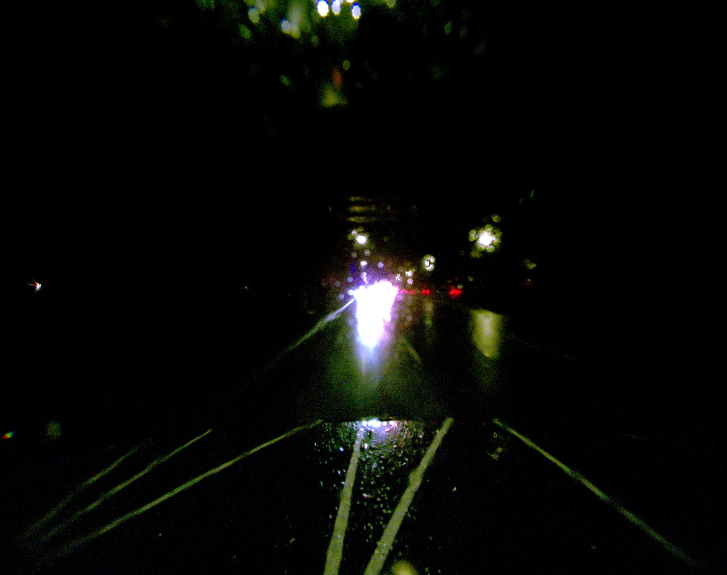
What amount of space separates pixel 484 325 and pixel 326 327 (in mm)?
6602

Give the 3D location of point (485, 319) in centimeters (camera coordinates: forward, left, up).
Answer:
(1214, -573, -138)

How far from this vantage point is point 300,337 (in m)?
7.92

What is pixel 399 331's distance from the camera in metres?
9.73

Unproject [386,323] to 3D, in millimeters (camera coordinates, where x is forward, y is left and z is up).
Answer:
(12037, -991, -1555)

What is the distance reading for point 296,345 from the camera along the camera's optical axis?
23.0ft

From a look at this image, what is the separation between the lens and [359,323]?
12.1 metres

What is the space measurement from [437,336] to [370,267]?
163 ft

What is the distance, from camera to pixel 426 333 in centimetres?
909

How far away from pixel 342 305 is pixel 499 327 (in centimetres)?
1381

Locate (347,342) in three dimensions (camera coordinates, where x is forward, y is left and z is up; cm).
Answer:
(779, 52, -159)

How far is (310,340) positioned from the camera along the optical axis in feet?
27.6

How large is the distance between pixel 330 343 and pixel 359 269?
51.8 metres

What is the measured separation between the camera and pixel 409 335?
8918 mm

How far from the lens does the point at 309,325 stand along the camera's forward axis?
1009 cm

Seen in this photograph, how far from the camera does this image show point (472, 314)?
14.2 m
